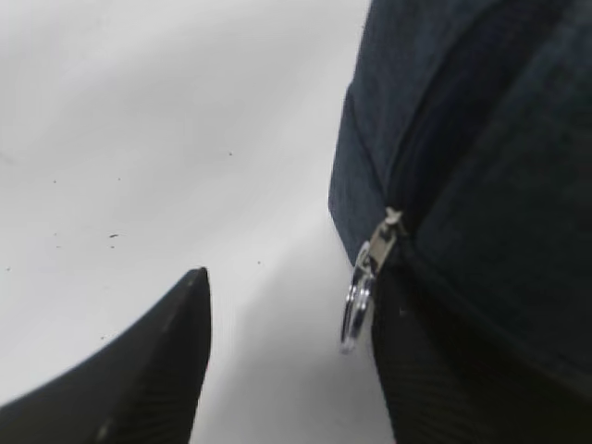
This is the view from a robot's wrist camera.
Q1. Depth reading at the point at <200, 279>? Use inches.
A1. about 4.3 inches

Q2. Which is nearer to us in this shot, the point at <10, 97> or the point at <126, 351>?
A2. the point at <126, 351>

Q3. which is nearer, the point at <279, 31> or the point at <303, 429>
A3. the point at <303, 429>

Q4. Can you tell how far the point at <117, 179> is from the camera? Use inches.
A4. about 8.8 inches

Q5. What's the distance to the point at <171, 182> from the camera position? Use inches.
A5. about 8.7 inches

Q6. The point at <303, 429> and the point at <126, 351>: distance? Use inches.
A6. about 3.7 inches

